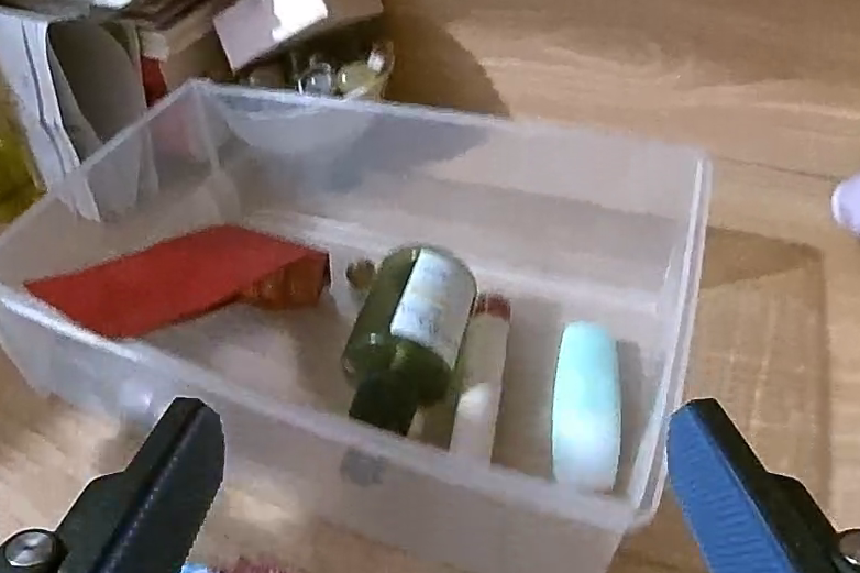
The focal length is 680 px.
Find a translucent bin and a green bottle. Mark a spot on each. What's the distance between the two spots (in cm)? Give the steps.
Translucent bin: pixel (572, 222), depth ≈ 29.2 cm
Green bottle: pixel (407, 337), depth ≈ 23.1 cm
Gap in the image plane ≈ 8.0 cm
Depth gap = 29.2 - 23.1 = 6.1 cm
Distance = √(gap in the image plane² + depth gap²) = √(8.0² + 6.1²) = 10.1 cm
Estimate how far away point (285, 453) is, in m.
0.19
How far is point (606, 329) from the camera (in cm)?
28.3
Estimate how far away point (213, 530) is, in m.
0.22
